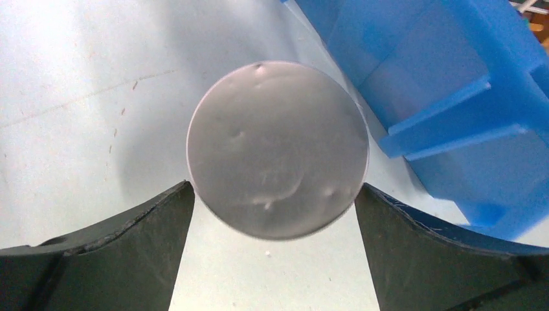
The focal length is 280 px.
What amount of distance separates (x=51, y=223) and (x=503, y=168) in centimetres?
24.7

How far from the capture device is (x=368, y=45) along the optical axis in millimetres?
157

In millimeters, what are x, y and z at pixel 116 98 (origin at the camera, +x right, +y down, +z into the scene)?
(-109, -39, 188)

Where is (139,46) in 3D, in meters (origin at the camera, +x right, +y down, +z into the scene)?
(-0.097, -0.077, 0.195)

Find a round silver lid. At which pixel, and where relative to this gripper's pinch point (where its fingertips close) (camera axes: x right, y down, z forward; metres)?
(278, 142), offset (0.003, -0.024, -0.026)

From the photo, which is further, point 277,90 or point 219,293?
point 219,293

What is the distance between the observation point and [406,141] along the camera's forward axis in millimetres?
159

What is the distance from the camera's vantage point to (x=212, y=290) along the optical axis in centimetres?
17.3

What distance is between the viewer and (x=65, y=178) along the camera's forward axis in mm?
177

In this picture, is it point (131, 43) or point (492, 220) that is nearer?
point (492, 220)

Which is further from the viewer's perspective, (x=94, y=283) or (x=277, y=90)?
(x=277, y=90)

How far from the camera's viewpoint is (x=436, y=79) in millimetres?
121

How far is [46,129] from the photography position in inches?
7.15

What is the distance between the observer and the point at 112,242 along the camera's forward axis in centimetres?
7.7

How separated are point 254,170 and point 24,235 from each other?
160 mm

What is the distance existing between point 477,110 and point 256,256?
14.1 centimetres

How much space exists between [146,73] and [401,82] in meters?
0.164

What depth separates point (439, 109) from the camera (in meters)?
0.121
